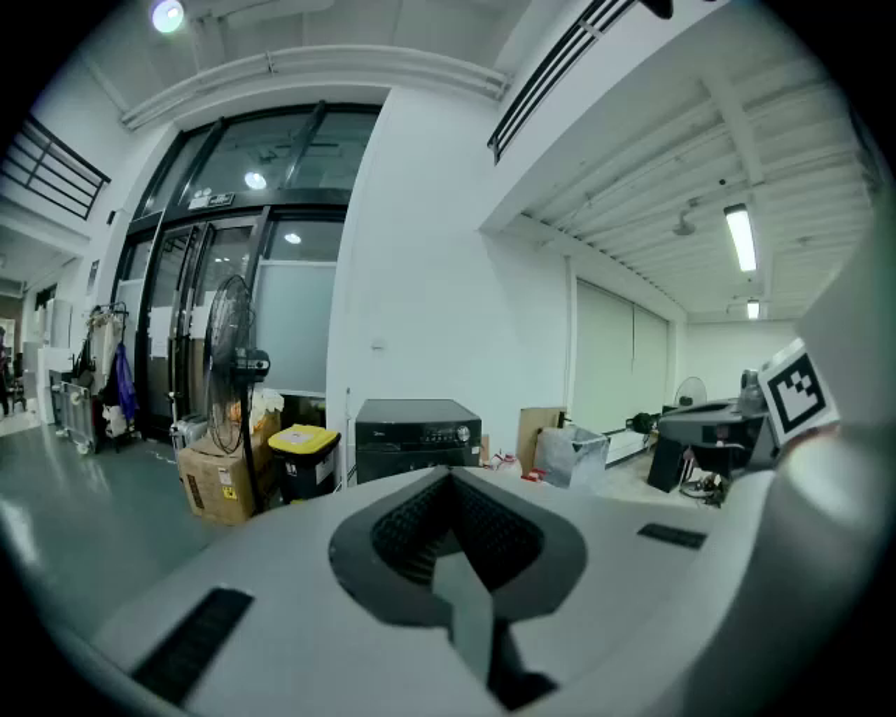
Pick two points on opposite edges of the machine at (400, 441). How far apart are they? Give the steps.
Physical size ≈ 57.8 cm
Endpoints: (354, 441), (479, 441)
Size in pixels = 479 - 354 = 125 px
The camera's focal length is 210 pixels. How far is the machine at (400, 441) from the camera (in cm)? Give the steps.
Distance = focal length · physical size / size in pixels = 210 · 57.8 / 125 = 97.1 cm
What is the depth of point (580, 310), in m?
2.36
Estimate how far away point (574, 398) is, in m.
2.35
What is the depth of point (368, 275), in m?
1.54
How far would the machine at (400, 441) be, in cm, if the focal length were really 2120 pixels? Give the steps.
Distance = focal length · physical size / size in pixels = 2120 · 57.8 / 125 = 980.3 cm
